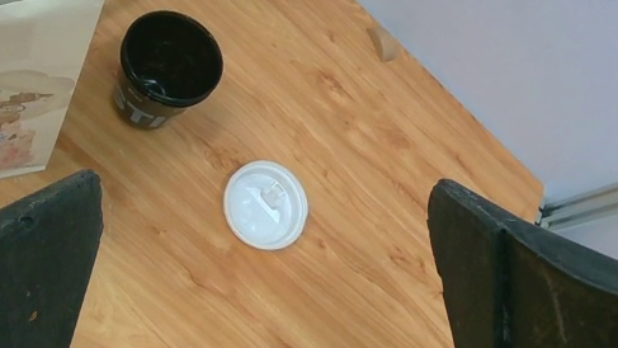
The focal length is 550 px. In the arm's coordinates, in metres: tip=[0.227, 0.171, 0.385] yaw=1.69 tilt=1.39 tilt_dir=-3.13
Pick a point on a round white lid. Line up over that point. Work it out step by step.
Round white lid: pixel (267, 205)
Going straight down, the gripper lands at: (57, 327)
Error right in the image ≈ 0.185 m
Error up in the image ≈ 0.131 m
Image right, in the arm's axes = (cos(yaw), sin(yaw)) = (cos(1.69), sin(1.69)) = (-0.119, 0.993)
Image up, in the arm's axes = (-sin(yaw), cos(yaw)) = (-0.993, -0.119)
Move = error right · image right + error up · image up = 0.185 · (-0.119, 0.993) + 0.131 · (-0.993, -0.119) = (-0.152, 0.168) m
Target = tip + move = (0.227, 0.171) + (-0.152, 0.168) = (0.075, 0.339) m
Length of the move = √((-0.152)² + 0.168²) = 0.227 m
Lined up to begin with (within 0.02 m)? 0.227 ≥ 0.02, so no
